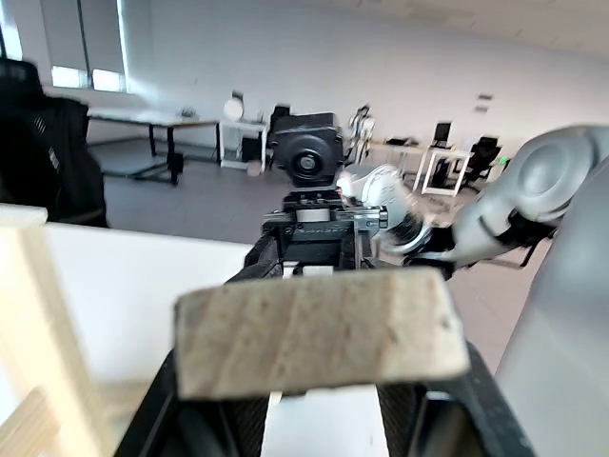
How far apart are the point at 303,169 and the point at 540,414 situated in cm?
23.0

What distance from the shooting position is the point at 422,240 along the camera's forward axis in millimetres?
359

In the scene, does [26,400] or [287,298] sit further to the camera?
[26,400]

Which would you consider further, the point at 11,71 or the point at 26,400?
the point at 11,71

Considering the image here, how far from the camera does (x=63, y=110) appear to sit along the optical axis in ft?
3.298

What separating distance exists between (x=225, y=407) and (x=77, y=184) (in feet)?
4.246

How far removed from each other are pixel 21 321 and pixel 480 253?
412mm

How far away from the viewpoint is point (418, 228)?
35.4 cm

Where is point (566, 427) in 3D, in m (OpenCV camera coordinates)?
(0.157, 0.112, 0.175)

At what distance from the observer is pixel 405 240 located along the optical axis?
35.7cm

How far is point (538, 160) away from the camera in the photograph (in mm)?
281

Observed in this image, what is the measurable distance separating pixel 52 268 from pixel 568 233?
1.017 feet

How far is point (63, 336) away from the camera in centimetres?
15.7

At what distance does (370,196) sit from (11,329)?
0.968 ft

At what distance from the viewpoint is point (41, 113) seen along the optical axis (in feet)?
3.157

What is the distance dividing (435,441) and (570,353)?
0.179 m

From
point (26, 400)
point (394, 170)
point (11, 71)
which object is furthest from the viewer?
point (11, 71)

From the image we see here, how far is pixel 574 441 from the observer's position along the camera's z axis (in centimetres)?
17.0

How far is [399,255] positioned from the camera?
0.374 metres

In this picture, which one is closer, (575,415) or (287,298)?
(287,298)

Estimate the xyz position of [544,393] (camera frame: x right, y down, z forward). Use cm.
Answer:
(15.5, 9.8, 19.1)

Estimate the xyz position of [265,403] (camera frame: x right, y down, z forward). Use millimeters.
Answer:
(-14, 46, 85)

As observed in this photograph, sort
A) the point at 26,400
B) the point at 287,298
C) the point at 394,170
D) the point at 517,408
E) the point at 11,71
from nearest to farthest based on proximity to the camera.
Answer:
the point at 287,298 → the point at 26,400 → the point at 517,408 → the point at 394,170 → the point at 11,71
